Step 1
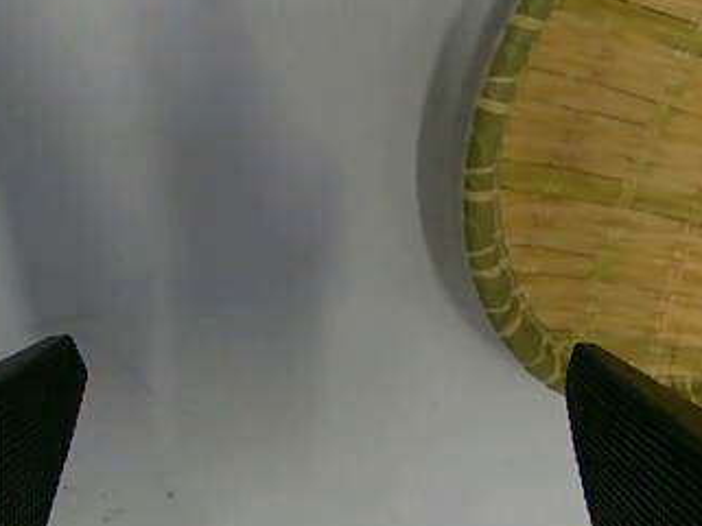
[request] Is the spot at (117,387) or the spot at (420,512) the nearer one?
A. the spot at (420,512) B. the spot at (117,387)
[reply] B
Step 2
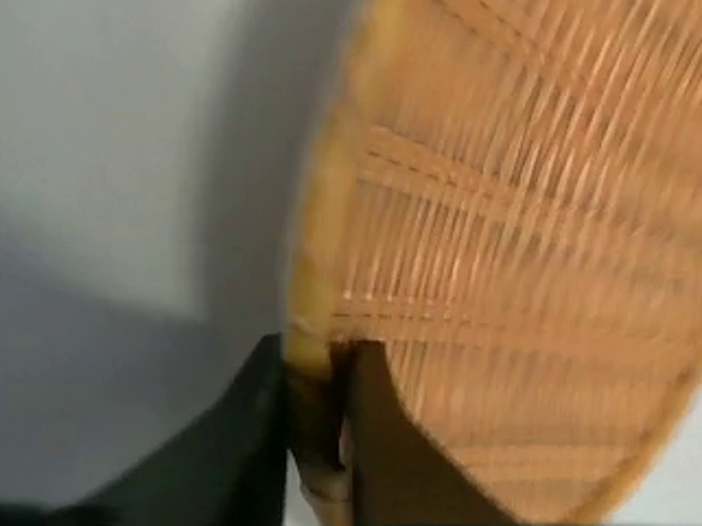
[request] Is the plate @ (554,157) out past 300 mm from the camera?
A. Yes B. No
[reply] B
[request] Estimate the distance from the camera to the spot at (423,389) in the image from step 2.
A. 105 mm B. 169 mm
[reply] B
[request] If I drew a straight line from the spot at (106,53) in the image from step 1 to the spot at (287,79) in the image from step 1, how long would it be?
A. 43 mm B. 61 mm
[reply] A
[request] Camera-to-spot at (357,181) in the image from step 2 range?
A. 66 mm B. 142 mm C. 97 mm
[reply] B
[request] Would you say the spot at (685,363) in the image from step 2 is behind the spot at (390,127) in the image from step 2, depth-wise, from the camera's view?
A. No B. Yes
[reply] B
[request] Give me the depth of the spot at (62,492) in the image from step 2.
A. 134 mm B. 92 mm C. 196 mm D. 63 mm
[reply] A
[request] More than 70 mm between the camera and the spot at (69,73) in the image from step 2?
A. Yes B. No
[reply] A
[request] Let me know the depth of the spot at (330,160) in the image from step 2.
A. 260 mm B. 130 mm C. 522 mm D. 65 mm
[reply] B
